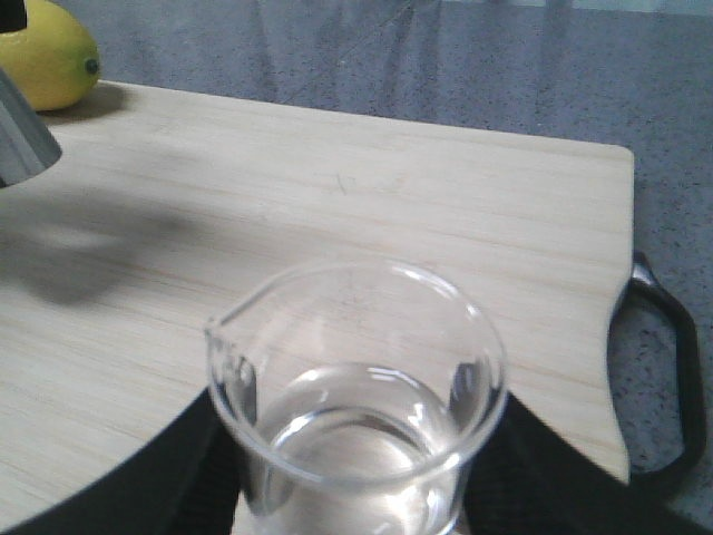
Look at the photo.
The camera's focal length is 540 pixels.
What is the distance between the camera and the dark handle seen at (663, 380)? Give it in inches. That's 7.2 inches.
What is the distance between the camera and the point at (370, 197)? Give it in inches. That's 9.7 inches.
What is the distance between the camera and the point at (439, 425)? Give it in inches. That's 5.1 inches.
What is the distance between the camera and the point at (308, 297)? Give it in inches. That's 7.0 inches.
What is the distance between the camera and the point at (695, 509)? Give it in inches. That's 5.8 inches.
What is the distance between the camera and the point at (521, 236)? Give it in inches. That's 8.6 inches.
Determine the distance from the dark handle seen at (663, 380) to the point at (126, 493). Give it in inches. The distance is about 6.8 inches.
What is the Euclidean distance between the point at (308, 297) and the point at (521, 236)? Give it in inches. Roughly 3.7 inches.
